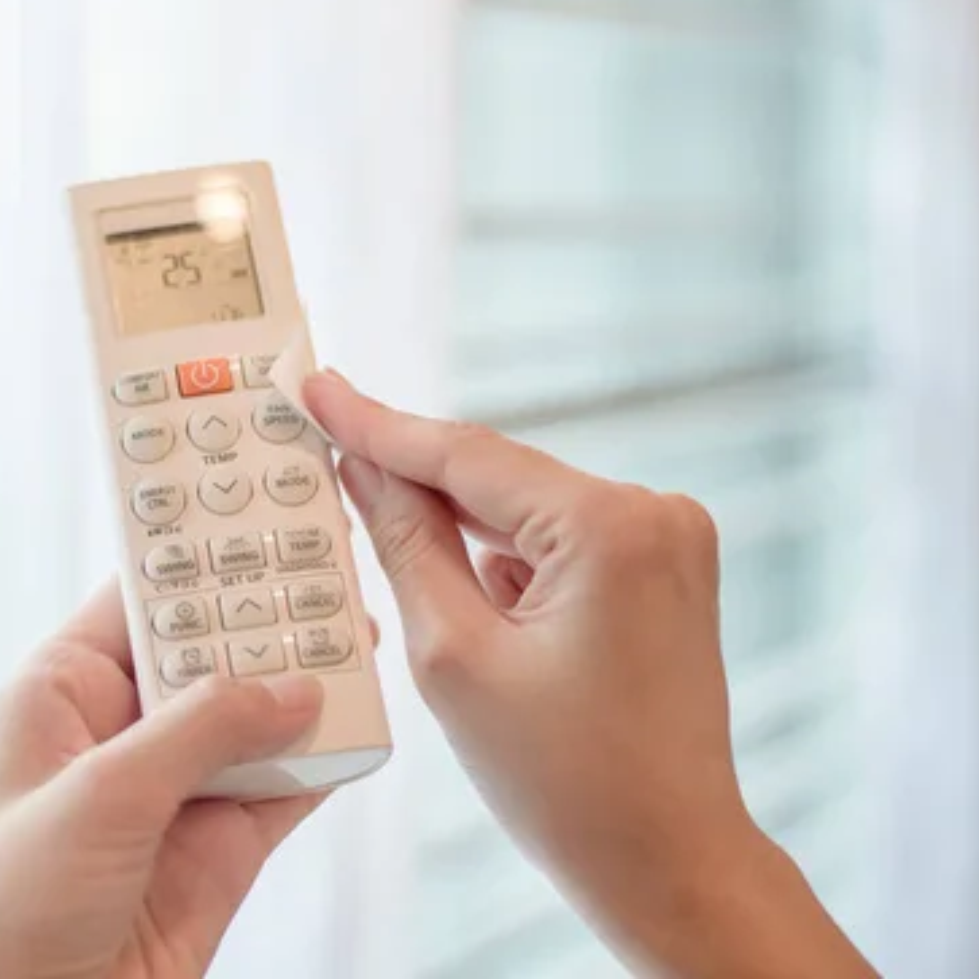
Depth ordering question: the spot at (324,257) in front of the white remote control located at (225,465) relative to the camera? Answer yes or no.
No
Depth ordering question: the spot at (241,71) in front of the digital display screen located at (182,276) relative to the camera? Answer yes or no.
No
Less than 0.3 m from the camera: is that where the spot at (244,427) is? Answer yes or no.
No
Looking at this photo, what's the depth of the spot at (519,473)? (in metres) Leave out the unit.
0.574
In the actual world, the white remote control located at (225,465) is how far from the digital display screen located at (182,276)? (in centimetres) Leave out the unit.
4.9
